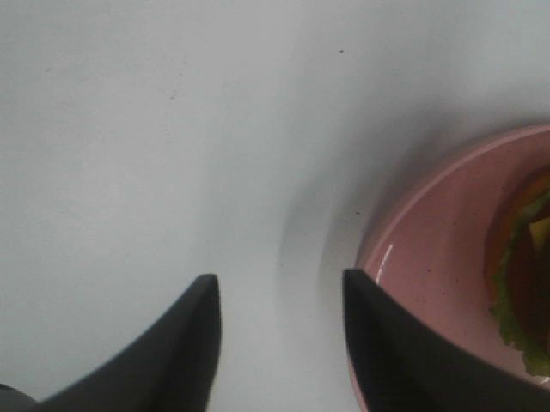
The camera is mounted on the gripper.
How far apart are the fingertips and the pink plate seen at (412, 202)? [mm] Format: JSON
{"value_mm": 128}
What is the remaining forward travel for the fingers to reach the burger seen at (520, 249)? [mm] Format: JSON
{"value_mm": 89}
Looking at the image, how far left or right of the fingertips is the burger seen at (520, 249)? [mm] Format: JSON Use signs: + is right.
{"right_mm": 124}
